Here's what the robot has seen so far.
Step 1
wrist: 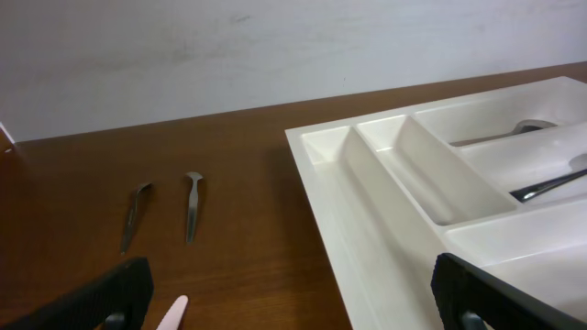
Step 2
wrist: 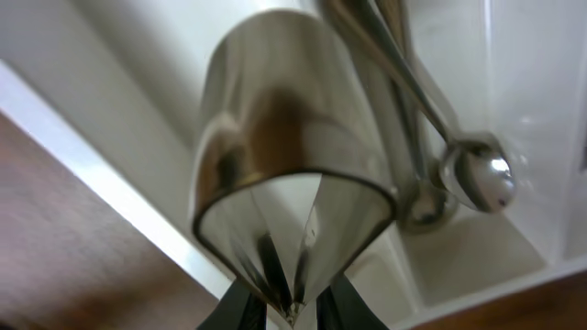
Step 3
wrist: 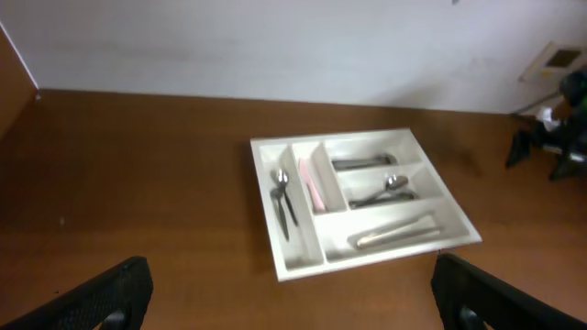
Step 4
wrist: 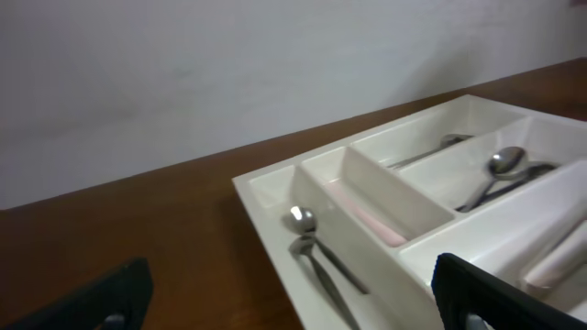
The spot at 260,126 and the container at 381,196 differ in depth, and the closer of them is the container at 381,196.
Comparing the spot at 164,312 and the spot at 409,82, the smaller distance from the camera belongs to the spot at 164,312.
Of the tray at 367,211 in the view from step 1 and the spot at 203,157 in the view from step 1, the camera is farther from the spot at 203,157 in the view from step 1.
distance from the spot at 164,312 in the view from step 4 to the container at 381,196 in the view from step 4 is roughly 27.8 cm
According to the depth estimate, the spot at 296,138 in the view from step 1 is 38.5 cm from the camera.
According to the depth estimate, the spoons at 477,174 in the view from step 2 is 19.0 cm from the camera.
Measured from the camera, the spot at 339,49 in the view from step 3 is 77.7 cm away.
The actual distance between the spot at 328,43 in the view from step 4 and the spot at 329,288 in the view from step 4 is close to 46.1 cm.
